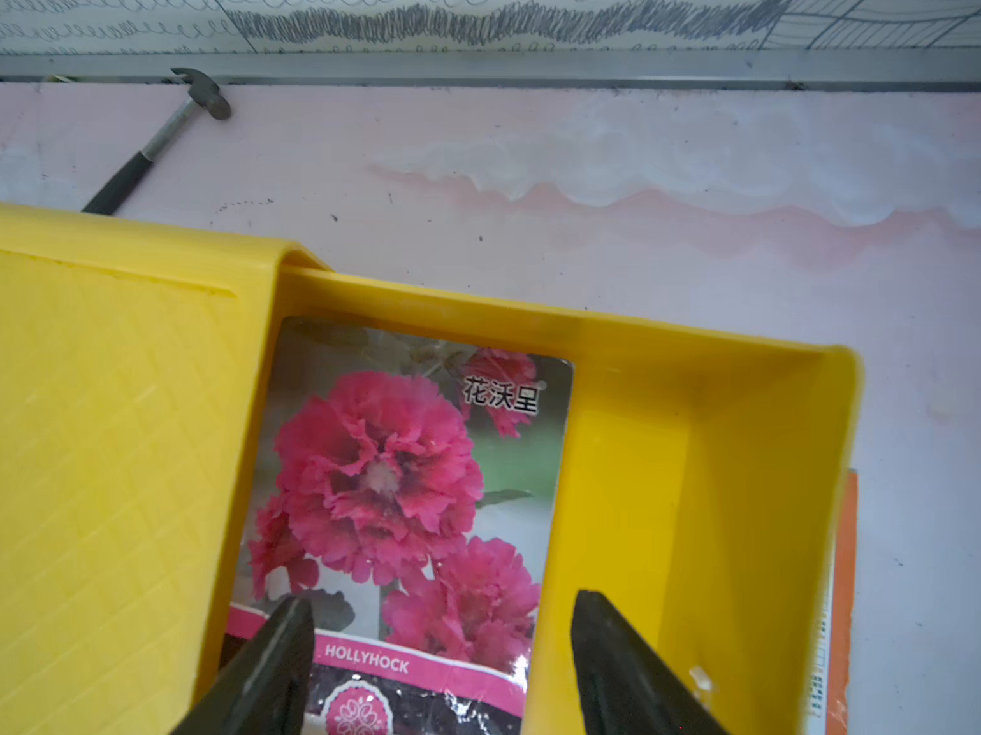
the hammer distance from viewpoint (centimetres) = 36.8
lateral correction for the hammer = left
hand-cam up/down offset from the tool axis to the hammer (centimetres) = up by 12.9
